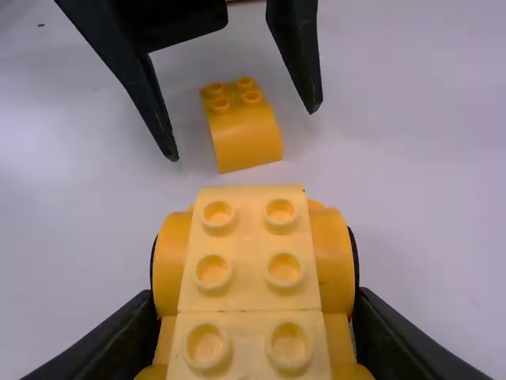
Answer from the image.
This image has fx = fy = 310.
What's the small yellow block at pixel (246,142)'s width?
To fit around the small yellow block at pixel (246,142), the fingers should spread 32 mm.
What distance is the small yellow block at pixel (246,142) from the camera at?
From where the picture was taken, the small yellow block at pixel (246,142) is about 150 mm away.
